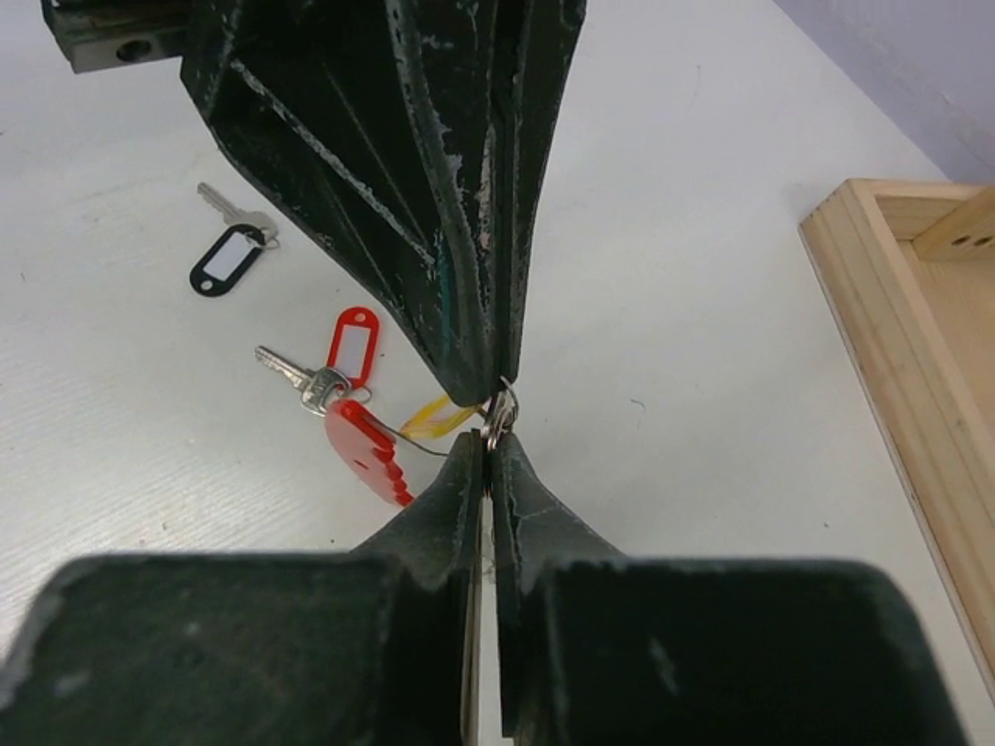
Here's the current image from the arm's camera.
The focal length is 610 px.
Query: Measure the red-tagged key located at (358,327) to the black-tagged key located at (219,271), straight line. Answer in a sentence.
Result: Between the red-tagged key located at (358,327) and the black-tagged key located at (219,271), the distance is 7.7 centimetres.
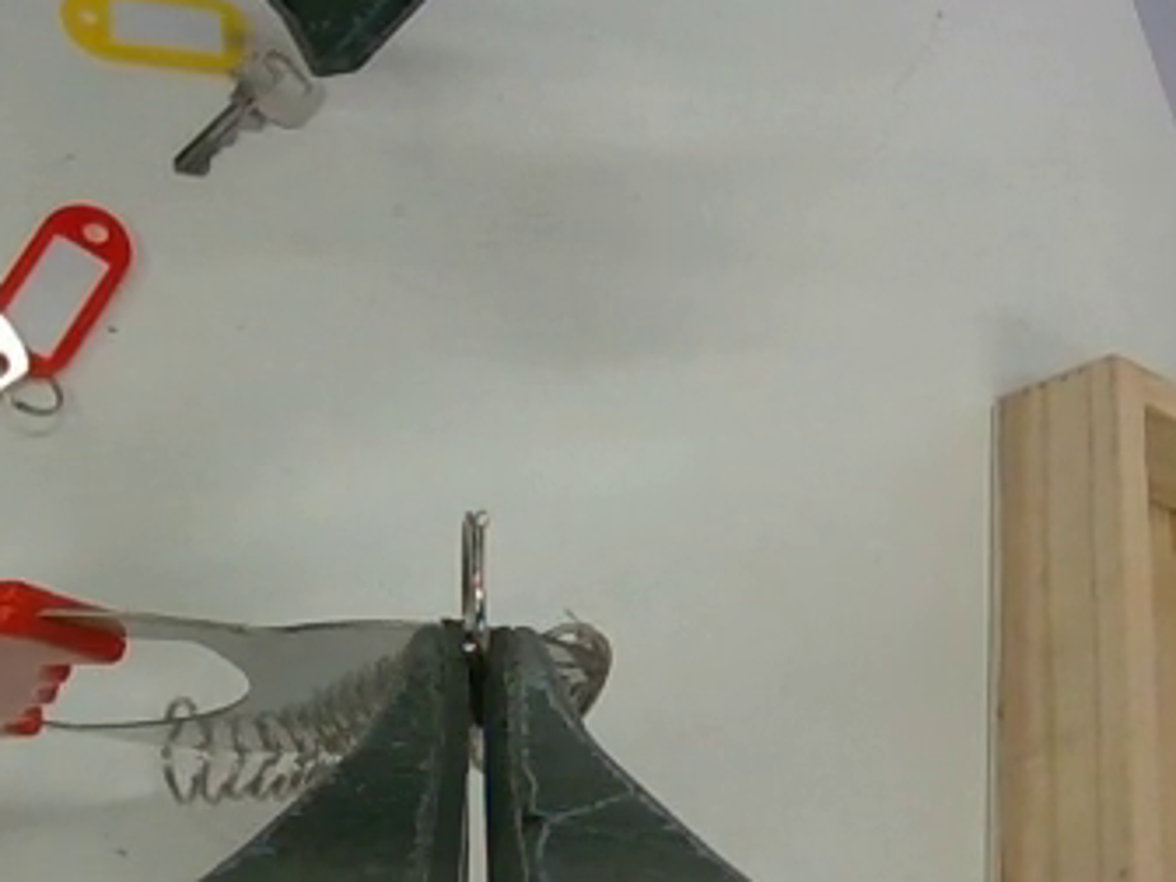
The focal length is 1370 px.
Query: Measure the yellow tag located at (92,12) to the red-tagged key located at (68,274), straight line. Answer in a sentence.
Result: Between the yellow tag located at (92,12) and the red-tagged key located at (68,274), the distance is 7.5 centimetres.
